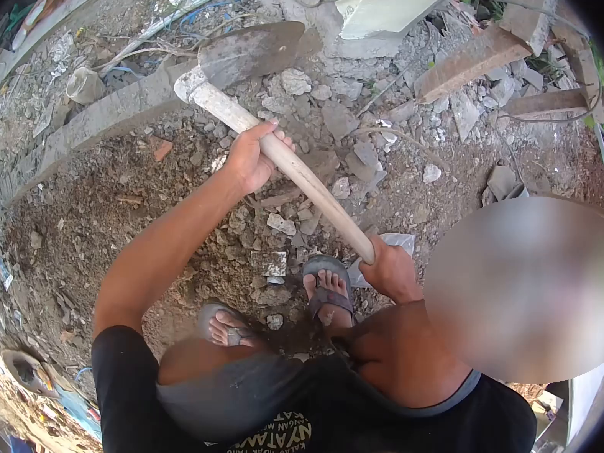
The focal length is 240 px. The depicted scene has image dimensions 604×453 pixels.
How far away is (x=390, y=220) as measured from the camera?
585 millimetres

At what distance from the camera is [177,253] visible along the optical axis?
276mm

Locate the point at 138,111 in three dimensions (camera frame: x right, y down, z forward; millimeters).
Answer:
(-405, -294, 433)

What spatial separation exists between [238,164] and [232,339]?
0.411 m

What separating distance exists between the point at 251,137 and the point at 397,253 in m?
0.305

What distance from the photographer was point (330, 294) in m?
0.547

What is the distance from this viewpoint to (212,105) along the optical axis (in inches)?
13.20

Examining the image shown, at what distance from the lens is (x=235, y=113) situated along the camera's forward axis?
1.116 feet

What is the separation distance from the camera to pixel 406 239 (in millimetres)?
561

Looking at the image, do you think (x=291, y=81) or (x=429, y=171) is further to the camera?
(x=429, y=171)

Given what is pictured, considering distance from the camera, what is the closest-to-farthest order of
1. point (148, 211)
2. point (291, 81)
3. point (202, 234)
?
1. point (202, 234)
2. point (291, 81)
3. point (148, 211)

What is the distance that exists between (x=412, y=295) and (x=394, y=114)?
419 mm

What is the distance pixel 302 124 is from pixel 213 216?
0.337m

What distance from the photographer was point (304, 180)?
370mm

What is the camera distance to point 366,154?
18.07 inches

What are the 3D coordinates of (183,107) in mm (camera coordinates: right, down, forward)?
(-312, -322, 518)

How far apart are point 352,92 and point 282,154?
12.99 inches

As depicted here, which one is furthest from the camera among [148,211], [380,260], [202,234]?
[148,211]

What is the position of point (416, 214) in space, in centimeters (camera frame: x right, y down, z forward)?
(31.3, -3.3, 58.9)

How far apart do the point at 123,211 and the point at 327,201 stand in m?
0.535

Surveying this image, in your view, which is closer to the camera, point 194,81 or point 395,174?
point 194,81

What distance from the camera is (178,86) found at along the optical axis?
318 mm

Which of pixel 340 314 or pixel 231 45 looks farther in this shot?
pixel 340 314
